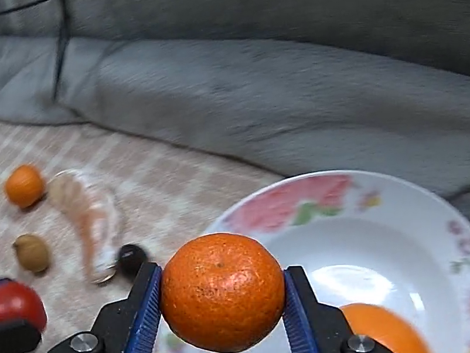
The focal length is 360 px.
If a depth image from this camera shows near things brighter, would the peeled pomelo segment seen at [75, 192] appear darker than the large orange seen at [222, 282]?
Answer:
Yes
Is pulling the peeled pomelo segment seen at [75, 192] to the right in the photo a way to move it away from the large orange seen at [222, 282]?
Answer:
No
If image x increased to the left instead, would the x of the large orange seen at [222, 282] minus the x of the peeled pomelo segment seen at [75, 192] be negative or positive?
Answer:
Negative
